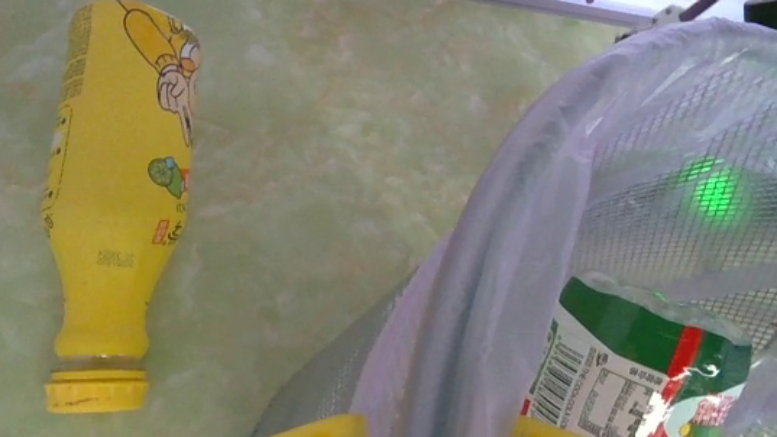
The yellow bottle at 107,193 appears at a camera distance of 27.0 centimetres.
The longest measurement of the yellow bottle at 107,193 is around 20.5 centimetres.
